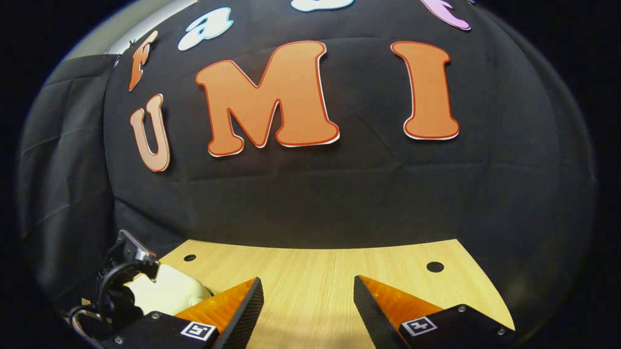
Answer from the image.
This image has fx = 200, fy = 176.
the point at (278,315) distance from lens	14in
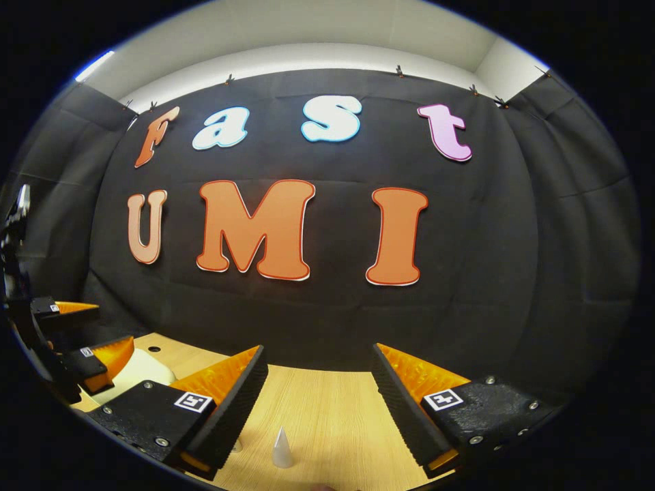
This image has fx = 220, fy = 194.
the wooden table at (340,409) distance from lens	18in
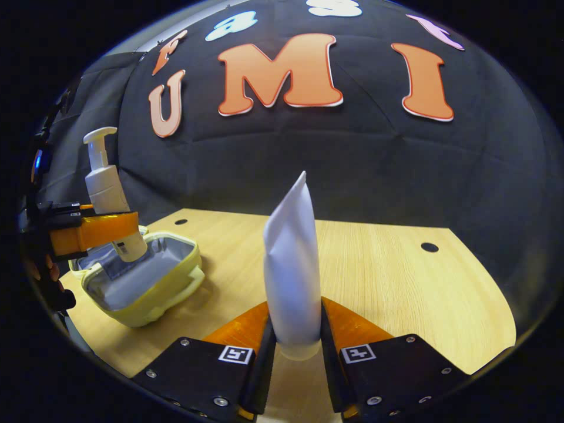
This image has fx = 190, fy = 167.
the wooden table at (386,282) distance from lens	13in
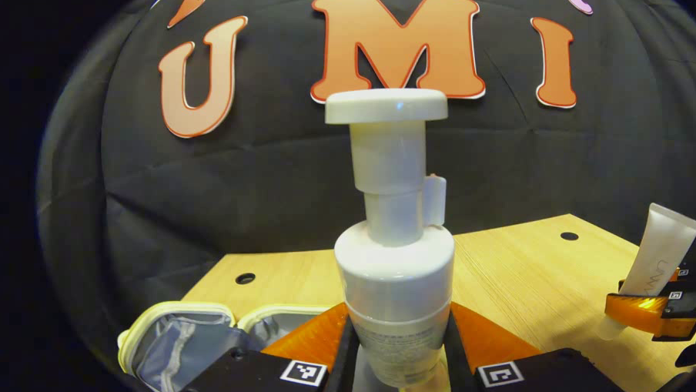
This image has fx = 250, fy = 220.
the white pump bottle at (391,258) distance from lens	3in
